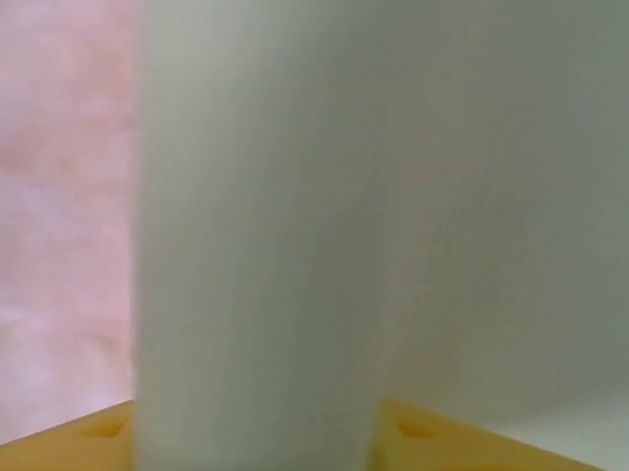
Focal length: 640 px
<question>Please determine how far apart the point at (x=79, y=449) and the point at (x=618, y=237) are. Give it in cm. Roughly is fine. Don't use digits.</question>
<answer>nine centimetres</answer>
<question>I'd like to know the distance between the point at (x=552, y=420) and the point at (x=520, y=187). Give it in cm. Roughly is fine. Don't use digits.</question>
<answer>five centimetres</answer>
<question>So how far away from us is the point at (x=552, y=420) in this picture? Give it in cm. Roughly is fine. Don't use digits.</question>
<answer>thirteen centimetres</answer>
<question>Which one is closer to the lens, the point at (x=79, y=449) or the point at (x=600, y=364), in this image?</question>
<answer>the point at (x=79, y=449)</answer>
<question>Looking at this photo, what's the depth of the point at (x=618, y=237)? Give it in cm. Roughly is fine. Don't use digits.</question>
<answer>eleven centimetres</answer>
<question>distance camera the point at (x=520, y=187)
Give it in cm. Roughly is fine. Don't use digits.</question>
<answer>twelve centimetres</answer>
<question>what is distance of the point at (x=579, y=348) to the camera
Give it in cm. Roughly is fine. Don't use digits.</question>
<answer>twelve centimetres</answer>
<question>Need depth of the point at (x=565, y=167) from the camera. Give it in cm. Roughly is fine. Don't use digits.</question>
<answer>twelve centimetres</answer>
